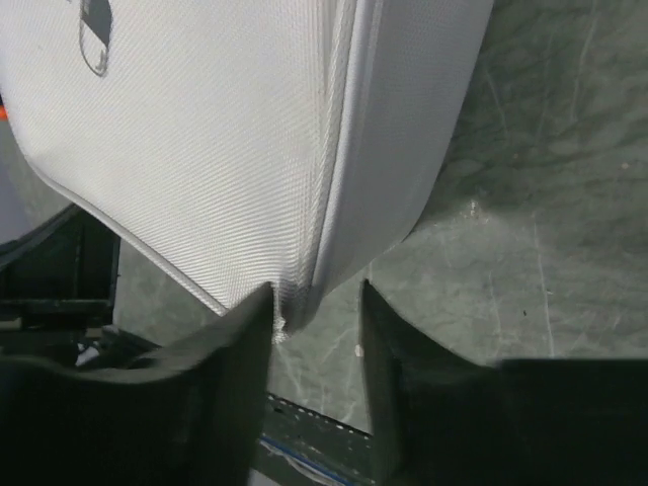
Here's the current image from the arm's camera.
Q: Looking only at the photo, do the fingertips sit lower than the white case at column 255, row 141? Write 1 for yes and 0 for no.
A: 1
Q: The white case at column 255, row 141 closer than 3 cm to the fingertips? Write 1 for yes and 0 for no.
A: 0
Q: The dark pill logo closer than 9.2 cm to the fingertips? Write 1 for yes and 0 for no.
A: 0
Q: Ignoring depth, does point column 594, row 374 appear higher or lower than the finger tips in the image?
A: lower
